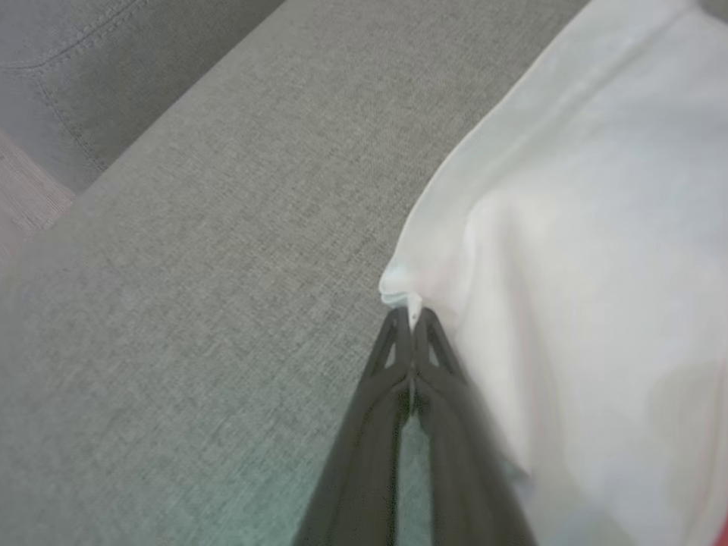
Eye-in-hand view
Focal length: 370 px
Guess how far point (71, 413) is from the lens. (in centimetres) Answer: It's 12.6 centimetres away.
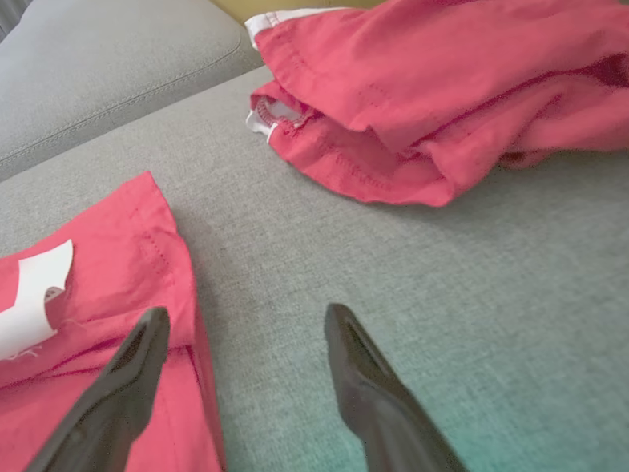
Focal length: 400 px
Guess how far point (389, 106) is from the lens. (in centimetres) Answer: It's 16.2 centimetres away.
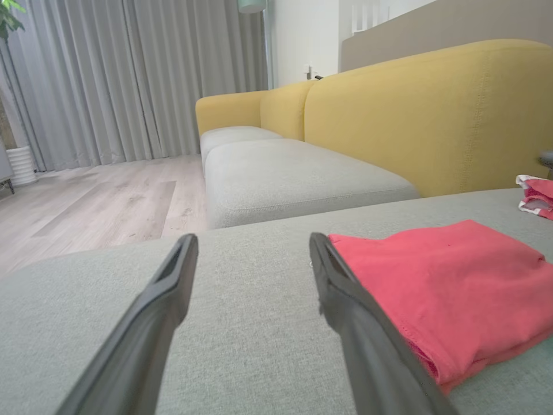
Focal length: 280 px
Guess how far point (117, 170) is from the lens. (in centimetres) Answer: It's 291.4 centimetres away.
